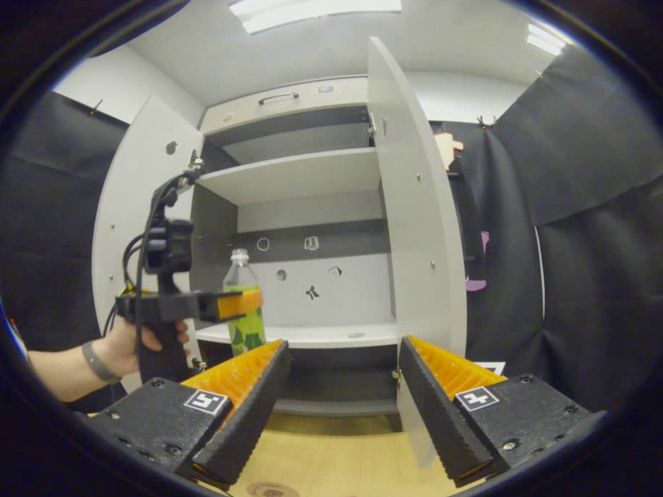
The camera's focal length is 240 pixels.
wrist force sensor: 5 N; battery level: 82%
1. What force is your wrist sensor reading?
My wrist force sensor reads 5 N.
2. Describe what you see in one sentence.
An open white and grey cabinet with shelves stands ahead, while a person's hand at the left operates another gripper next to a bottle with green on it, and my own two gripper fingers with orange pads are in the foreground.
3. does the cabinet at 300,180 sit further than 26cm away from the lens
Answer yes or no.
yes
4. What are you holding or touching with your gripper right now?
My gripper is open and isn't holding anything.
5. Tell me how far into the scene the surface at 256,132 sits, measured from the camera. (in centimetres) Round it.
55cm
